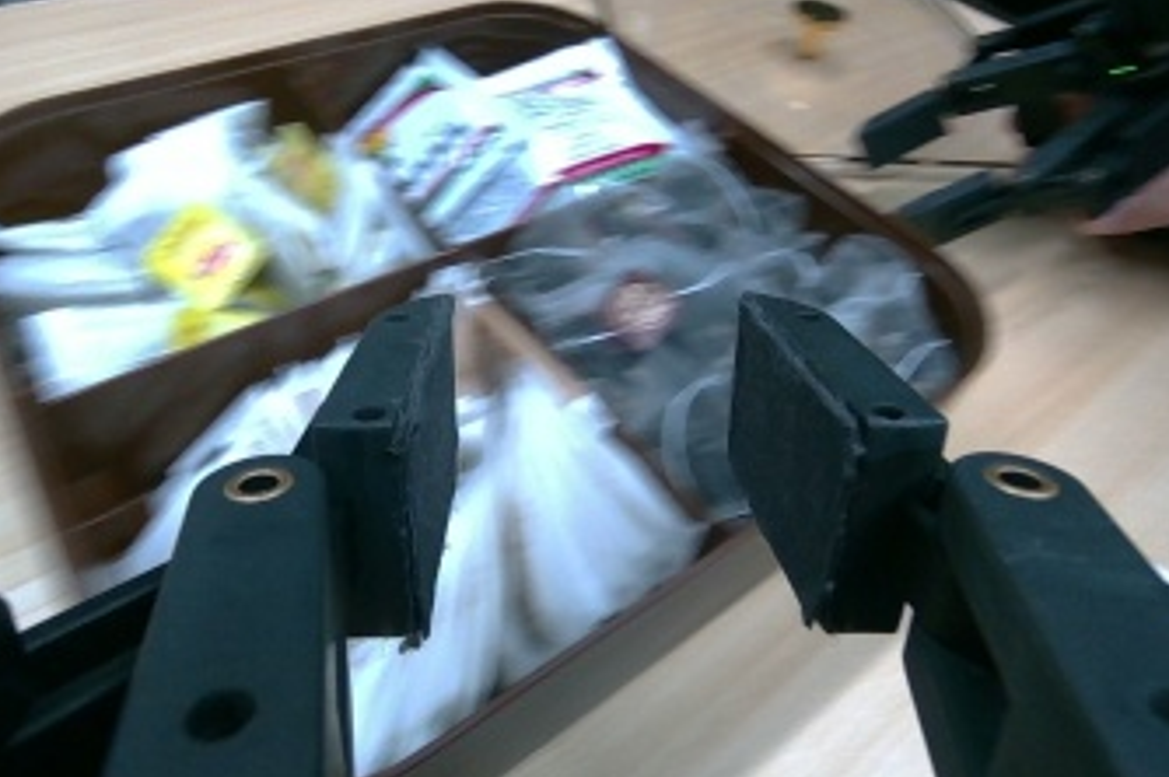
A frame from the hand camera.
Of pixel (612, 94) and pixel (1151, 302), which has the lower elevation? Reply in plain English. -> Pixel (1151, 302) is lower.
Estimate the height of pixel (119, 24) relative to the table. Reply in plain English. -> It's 0.0 cm up.
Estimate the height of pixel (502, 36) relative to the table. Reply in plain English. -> It's 5.5 cm up.
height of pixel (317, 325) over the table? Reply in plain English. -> Its height is 4.4 cm.
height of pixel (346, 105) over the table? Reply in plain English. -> It's 3.8 cm up.
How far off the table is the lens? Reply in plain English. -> It's 20.5 cm up.
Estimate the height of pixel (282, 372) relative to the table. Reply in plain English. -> Its height is 3.6 cm.
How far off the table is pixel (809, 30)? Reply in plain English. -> It's 3.1 cm up.
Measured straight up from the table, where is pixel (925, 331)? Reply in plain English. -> It's 5.6 cm up.
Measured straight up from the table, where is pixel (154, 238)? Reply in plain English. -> Its height is 4.5 cm.
